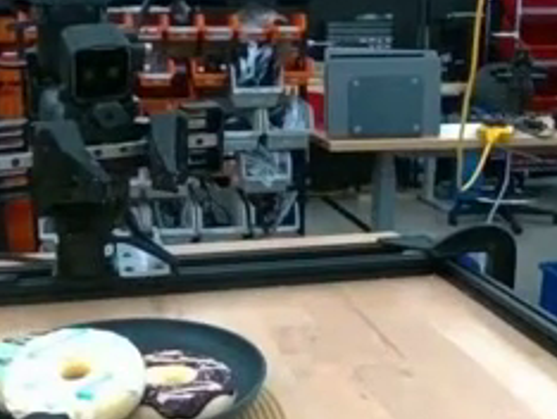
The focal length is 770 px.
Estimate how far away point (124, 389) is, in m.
0.451
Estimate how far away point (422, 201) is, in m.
3.718
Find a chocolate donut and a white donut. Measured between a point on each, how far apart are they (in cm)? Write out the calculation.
Chocolate donut: pixel (191, 389), depth: about 48.6 cm
White donut: pixel (77, 377), depth: about 47.2 cm
Difference in the image plane: about 7.0 cm
Depth difference = 48.6 - 47.2 = 1.4 cm
Total distance = sqrt(difference in the image plane^2 + depth difference^2) = sqrt(7.0^2 + 1.4^2) = 7.1 cm
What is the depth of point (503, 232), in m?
0.833
